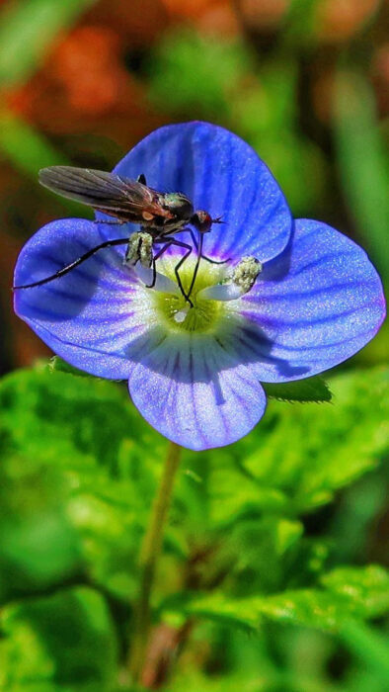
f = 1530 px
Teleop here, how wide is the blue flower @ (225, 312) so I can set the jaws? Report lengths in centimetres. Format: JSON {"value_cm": 1.1}
